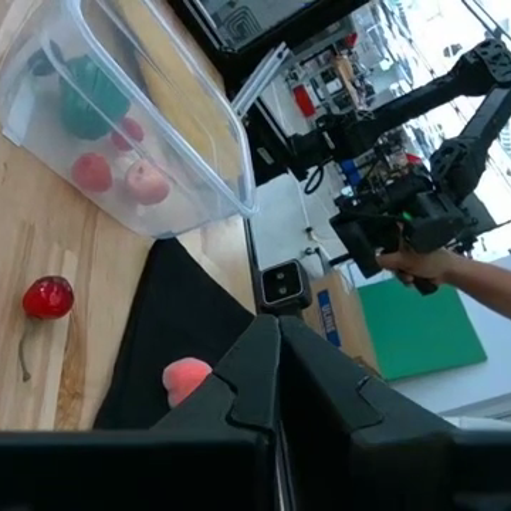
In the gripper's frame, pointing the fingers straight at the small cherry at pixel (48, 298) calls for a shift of 103 millimetres to the left and 37 millimetres down.
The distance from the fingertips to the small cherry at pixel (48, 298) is 151 millimetres.
